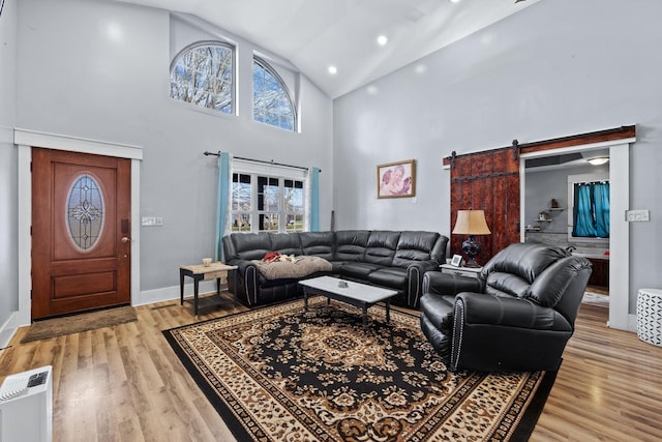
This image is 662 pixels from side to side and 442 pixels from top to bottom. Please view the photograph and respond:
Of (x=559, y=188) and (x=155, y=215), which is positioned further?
(x=559, y=188)

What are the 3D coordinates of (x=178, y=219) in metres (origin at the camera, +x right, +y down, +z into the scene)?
(-2.34, -0.02, 4.41)

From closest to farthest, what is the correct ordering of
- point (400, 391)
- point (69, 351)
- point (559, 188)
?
point (400, 391) → point (69, 351) → point (559, 188)

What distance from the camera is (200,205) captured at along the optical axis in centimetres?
462

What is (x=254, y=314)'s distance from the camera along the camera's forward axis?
3.58 metres

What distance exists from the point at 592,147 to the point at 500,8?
221cm

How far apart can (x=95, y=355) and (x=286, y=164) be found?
4119 mm

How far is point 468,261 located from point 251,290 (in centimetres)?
309

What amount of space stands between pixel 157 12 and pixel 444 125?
465cm

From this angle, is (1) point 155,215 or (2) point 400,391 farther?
(1) point 155,215

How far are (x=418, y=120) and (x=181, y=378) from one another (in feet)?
16.1

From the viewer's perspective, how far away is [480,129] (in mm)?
4312

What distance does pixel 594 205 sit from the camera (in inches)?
230

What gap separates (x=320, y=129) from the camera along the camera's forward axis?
6375 millimetres

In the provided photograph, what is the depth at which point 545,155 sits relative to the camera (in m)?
3.80

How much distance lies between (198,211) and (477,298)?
4.12 metres

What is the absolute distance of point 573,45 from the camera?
11.4 feet

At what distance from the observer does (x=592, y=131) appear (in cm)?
336

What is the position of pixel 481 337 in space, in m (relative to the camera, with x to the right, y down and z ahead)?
(1.10, 0.86, 2.11)

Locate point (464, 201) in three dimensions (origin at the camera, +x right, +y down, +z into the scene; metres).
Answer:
(2.06, -0.30, 4.42)

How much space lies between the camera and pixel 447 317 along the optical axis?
7.38 ft

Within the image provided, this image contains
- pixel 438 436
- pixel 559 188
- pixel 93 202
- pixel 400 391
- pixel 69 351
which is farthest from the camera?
pixel 559 188

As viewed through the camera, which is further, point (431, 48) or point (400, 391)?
point (431, 48)
